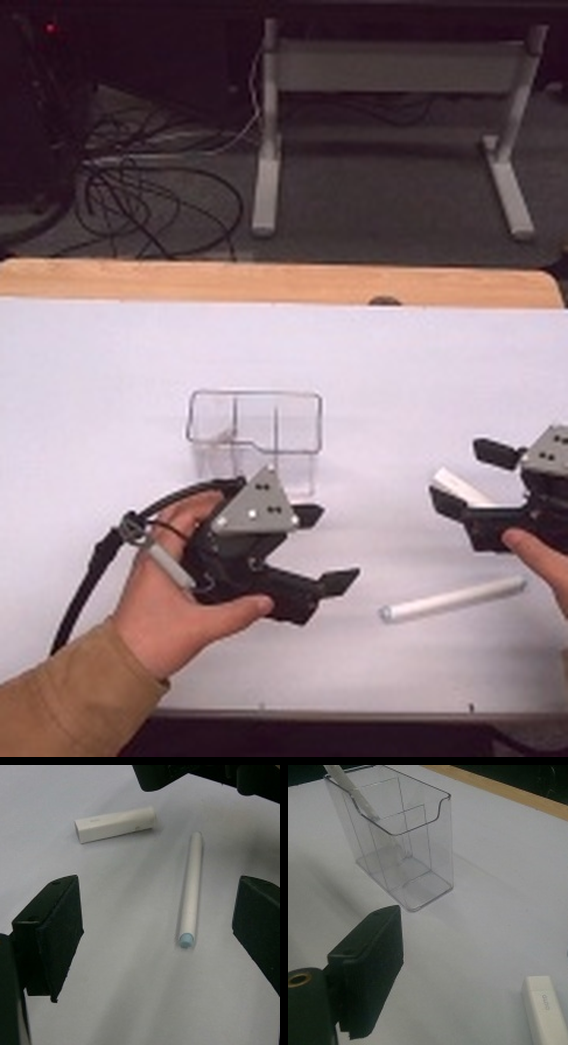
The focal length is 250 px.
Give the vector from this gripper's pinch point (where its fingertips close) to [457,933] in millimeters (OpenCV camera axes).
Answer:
(5, 20, 124)

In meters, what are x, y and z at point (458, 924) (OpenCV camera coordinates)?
(0.030, 0.018, 0.243)

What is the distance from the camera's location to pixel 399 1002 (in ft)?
0.63

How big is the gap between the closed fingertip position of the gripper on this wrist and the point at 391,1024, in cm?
11.6

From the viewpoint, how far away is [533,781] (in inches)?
64.23

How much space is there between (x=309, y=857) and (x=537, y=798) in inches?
16.39

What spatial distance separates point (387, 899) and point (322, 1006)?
8.85 inches

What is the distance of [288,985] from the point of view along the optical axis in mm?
62

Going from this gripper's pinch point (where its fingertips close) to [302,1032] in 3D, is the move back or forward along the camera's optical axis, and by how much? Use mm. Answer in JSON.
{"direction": "back", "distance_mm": 63}

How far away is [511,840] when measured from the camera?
1.118 feet

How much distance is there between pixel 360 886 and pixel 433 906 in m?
0.09

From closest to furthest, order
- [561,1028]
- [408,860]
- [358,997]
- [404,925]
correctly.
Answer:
[358,997] < [561,1028] < [408,860] < [404,925]

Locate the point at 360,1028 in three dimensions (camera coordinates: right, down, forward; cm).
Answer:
(-1.8, 3.3, 7.0)

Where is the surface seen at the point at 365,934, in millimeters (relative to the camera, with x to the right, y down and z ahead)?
(-18, 9, 76)

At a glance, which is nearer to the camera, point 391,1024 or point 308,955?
point 391,1024

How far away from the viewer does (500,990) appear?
0.19 m

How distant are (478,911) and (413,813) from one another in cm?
11.4

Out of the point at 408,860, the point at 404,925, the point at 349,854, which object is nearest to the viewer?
the point at 408,860

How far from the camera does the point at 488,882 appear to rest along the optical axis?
28.3 cm

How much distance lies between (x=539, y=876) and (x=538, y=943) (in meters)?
0.10

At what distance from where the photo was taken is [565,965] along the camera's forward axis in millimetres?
199

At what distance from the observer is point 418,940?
0.765 ft

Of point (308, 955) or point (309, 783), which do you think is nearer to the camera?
point (308, 955)

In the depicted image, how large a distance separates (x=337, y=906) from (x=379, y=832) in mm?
102

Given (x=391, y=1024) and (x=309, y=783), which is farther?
(x=309, y=783)

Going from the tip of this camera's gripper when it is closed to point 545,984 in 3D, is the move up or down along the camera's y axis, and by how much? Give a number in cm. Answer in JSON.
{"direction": "down", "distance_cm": 4.9}

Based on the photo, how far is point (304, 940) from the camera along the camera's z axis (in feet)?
0.81
